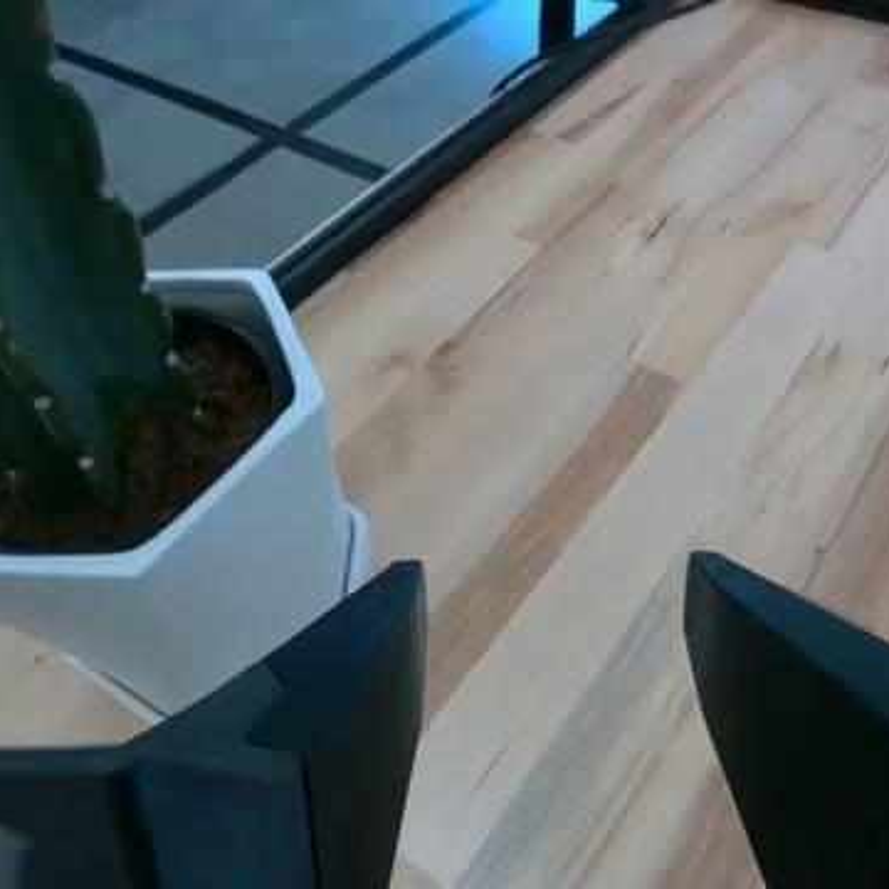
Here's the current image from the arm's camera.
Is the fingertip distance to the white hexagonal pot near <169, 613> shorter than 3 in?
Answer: no
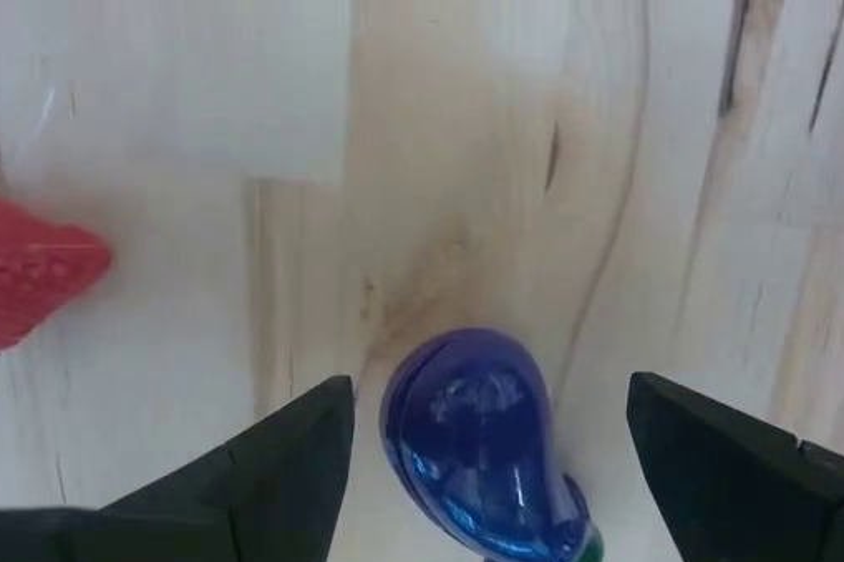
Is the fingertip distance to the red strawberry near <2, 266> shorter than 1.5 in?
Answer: no
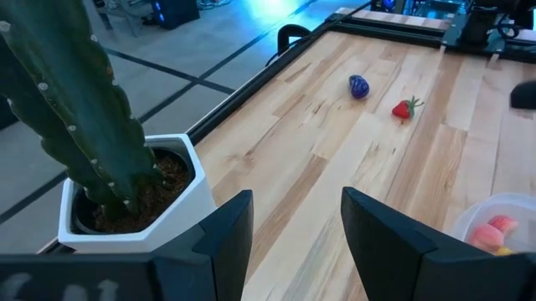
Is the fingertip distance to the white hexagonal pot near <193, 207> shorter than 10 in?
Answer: yes
